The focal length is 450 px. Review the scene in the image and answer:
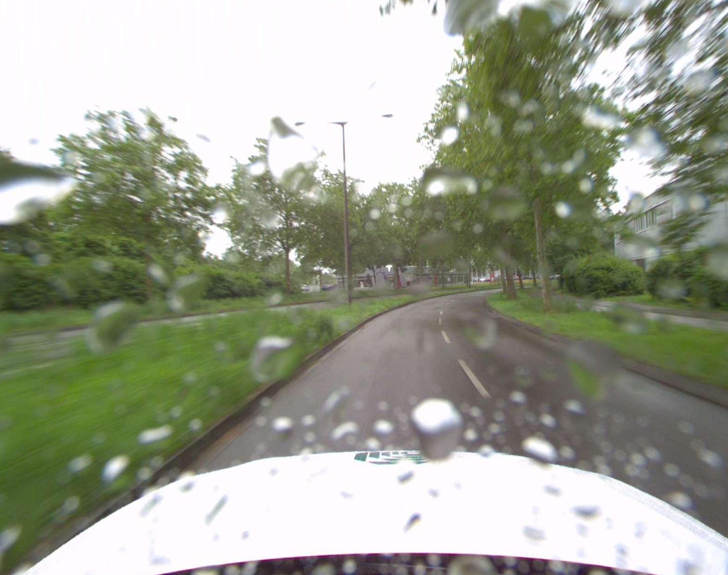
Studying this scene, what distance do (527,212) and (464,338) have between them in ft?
26.1

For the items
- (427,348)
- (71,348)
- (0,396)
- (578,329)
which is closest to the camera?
(0,396)

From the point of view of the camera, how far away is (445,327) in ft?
54.1

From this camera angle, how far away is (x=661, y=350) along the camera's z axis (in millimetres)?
8272

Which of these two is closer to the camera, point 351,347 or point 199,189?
point 351,347

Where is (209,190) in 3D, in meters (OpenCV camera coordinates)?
(-9.02, -5.61, 26.69)

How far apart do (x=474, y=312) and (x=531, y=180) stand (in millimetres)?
8416

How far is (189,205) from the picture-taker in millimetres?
25888

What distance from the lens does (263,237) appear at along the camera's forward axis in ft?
123

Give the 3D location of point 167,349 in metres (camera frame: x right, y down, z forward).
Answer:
(-3.26, 1.02, 7.63)

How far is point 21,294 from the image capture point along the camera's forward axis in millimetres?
24771

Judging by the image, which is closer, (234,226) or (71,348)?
(71,348)

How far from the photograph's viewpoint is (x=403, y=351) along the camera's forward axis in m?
10.3

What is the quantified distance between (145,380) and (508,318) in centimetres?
1685

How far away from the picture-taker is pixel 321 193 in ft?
136

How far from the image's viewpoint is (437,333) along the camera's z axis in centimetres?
1461

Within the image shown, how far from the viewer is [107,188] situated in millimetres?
22544

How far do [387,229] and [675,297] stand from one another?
36897mm

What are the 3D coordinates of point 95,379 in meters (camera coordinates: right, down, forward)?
(-3.35, 1.14, 5.78)

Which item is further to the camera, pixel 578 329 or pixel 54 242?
pixel 54 242

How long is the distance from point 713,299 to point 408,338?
48.1 feet

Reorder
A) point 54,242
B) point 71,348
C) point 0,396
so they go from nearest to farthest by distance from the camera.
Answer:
point 0,396 → point 71,348 → point 54,242

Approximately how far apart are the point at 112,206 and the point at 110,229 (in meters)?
1.85
